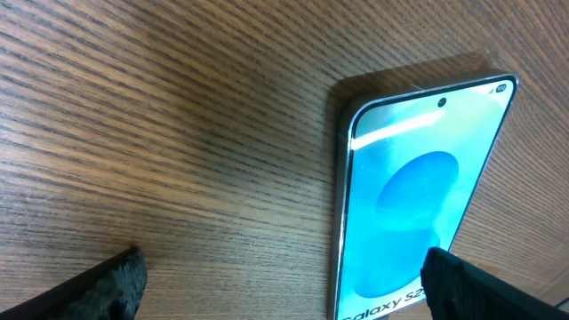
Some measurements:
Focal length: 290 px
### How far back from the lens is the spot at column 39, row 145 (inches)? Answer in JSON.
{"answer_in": 2.7}

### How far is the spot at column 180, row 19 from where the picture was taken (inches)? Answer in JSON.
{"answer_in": 2.6}

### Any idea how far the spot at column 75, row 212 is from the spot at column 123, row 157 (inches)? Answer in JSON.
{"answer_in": 0.9}

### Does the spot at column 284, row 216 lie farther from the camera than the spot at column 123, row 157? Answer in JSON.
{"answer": true}

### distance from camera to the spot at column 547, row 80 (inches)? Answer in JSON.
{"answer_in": 4.9}

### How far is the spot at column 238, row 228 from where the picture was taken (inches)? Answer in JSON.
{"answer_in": 4.2}

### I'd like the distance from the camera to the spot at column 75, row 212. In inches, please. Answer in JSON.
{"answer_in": 3.2}

